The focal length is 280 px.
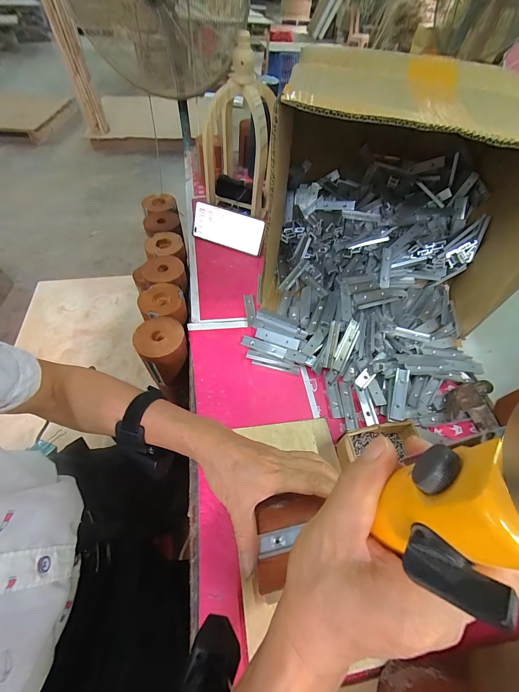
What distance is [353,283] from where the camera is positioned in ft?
1.71

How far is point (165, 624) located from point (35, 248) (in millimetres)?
1992

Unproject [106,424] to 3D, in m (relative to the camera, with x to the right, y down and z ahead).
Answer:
(-0.176, 0.091, 0.322)

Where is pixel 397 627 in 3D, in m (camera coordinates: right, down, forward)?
(0.054, 0.109, 0.108)

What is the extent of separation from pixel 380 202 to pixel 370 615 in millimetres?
650

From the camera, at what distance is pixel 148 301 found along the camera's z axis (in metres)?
0.49

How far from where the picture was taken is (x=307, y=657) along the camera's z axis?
0.14 meters

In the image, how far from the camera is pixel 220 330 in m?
0.50

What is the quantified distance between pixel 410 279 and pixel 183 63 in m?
1.26

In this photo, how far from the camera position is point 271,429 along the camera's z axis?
0.40 meters

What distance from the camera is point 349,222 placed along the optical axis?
1.922ft

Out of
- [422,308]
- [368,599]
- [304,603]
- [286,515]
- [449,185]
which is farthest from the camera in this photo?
[449,185]

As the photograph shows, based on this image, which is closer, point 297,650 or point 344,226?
point 297,650

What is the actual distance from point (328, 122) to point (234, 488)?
0.61 metres

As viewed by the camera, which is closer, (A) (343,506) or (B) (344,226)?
(A) (343,506)

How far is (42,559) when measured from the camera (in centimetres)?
23.1

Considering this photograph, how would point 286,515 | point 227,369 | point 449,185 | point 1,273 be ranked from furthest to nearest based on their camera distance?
point 1,273, point 449,185, point 227,369, point 286,515

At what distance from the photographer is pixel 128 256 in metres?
1.74

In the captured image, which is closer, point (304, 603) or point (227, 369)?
point (304, 603)

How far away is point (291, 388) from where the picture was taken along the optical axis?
1.463 ft

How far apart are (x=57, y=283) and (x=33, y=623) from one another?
3.115 ft

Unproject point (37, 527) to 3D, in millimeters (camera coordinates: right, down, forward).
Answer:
(-182, 149, 230)

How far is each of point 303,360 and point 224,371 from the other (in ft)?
0.42
